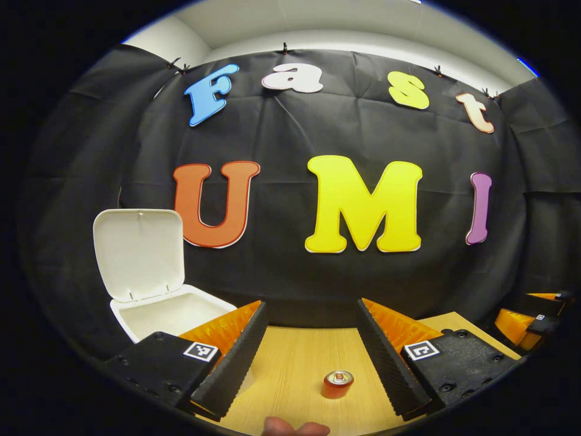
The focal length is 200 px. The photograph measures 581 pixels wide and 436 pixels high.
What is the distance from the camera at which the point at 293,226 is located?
0.546m

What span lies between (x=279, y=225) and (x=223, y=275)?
268 mm

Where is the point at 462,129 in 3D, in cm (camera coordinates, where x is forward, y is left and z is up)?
(44.4, -64.3, 40.3)

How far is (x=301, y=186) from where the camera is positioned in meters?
0.545

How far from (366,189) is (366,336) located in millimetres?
488

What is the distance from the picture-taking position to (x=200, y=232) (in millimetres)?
585

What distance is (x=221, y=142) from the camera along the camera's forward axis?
0.583 meters

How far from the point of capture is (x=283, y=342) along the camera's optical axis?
0.510 m

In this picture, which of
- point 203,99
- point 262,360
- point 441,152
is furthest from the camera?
point 203,99

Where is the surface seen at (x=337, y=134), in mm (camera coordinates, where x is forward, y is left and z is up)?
(544, -139, 299)

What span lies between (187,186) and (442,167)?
866 millimetres

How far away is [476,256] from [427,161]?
458 millimetres

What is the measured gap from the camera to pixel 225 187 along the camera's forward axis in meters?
0.579

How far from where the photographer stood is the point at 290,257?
548 mm

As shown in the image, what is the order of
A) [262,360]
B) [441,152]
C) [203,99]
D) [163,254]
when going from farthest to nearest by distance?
[203,99]
[441,152]
[262,360]
[163,254]

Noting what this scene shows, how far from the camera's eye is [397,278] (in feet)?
1.675

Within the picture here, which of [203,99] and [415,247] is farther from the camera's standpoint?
[203,99]

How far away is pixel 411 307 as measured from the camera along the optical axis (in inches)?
20.36

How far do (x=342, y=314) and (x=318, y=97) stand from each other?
0.852 metres

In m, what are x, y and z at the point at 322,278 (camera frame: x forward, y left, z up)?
(0.538, -0.090, -0.204)

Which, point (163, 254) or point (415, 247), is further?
point (415, 247)

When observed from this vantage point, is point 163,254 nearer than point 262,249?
Yes

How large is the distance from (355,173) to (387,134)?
0.215m
